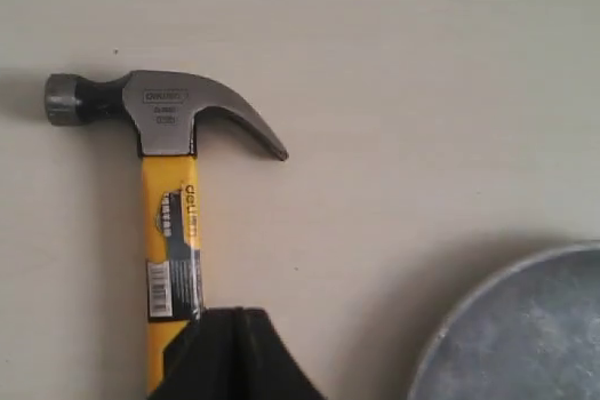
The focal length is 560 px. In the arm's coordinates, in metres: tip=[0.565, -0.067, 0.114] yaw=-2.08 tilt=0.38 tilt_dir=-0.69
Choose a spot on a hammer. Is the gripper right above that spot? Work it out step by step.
Hammer: pixel (164, 102)
Where the gripper would land: (213, 273)
Error right in the picture ≈ -0.023 m
Error up in the picture ≈ 0.076 m
Picture right, in the arm's axes = (cos(yaw), sin(yaw)) = (cos(-2.08), sin(-2.08)) = (-0.487, -0.873)
Picture up, in the arm's axes = (-sin(yaw), cos(yaw)) = (0.873, -0.487)
Move = error right × picture right + error up × picture up = -0.023 × (-0.487, -0.873) + 0.076 × (0.873, -0.487) = (0.078, -0.017) m
New position = tip + move = (0.565, -0.067) + (0.078, -0.017) = (0.643, -0.084) m
Length of the move = √(0.078² + (-0.017)²) = 0.080 m
Lined up (within 0.02 m)? 0.080 ≥ 0.02, so no
